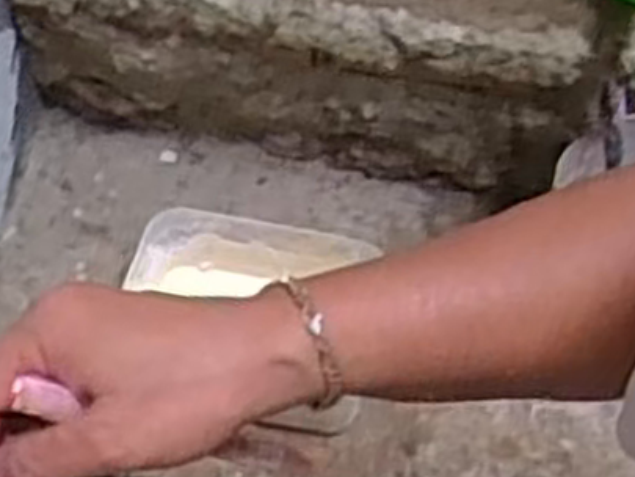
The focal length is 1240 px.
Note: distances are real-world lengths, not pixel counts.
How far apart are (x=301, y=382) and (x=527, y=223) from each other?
0.352 feet

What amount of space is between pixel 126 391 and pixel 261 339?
0.049 metres

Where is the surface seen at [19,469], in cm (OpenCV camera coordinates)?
(-10.0, 7.8, 42.5)

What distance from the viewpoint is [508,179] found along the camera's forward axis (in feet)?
3.292

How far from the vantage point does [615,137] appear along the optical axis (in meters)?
0.900

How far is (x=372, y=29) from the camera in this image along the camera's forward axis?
0.897 metres

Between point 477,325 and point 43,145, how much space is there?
65.4 centimetres

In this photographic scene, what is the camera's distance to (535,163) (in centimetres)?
98.5

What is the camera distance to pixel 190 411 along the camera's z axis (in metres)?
0.422

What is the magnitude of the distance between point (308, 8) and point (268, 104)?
11.3 cm

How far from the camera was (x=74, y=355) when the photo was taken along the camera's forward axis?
41.7 centimetres

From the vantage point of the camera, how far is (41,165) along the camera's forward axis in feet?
3.375

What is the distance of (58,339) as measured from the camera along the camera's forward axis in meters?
0.420

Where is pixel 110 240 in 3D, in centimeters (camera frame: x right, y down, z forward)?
(-16.5, 0.2, 100.5)

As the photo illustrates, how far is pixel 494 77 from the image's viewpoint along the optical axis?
0.915m

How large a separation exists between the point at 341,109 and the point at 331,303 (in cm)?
55.6

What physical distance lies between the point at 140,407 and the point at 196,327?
1.31 inches

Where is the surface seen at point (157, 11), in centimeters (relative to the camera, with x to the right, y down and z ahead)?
(-11.7, -16.6, 91.4)
